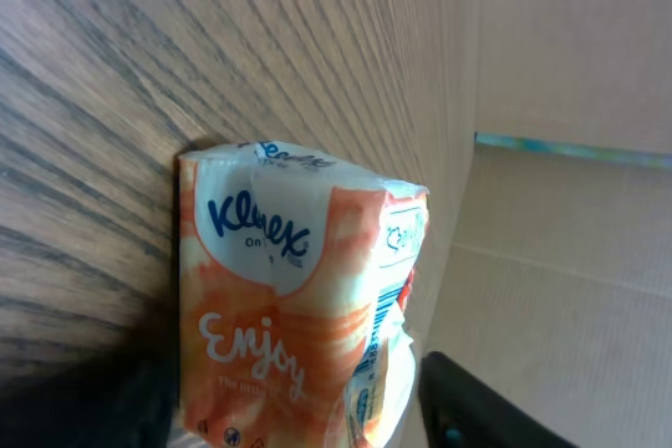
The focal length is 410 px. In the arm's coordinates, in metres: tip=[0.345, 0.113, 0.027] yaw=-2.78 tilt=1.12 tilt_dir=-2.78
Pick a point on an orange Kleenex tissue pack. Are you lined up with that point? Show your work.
Orange Kleenex tissue pack: pixel (304, 228)
Spot straight below the gripper: (298, 370)
Error right in the picture ≈ -0.003 m
Error up in the picture ≈ 0.038 m
Picture right, in the arm's axes = (cos(yaw), sin(yaw)) = (cos(-2.78), sin(-2.78)) = (-0.935, -0.354)
Picture up, in the arm's axes = (-sin(yaw), cos(yaw)) = (0.354, -0.935)
Move = error right × picture right + error up × picture up = -0.003 × (-0.935, -0.354) + 0.038 × (0.354, -0.935) = (0.016, -0.034) m
New position = tip + move = (0.345, 0.113) + (0.016, -0.034) = (0.361, 0.079) m
Length of the move = √(0.016² + (-0.034)²) = 0.038 m
Lined up (within 0.02 m)? 0.038 ≥ 0.02, so no
